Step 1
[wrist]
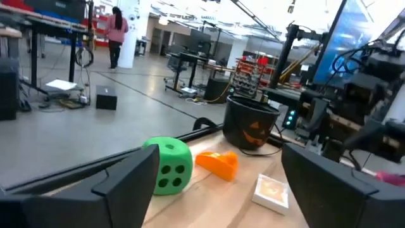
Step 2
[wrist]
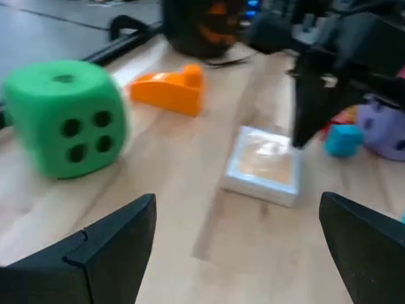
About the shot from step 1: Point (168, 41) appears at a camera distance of 5.71 m.
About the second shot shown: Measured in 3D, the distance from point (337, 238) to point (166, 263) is 0.14 m.
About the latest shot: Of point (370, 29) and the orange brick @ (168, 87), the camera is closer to point (370, 29).
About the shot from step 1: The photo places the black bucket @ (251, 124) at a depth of 0.59 m.
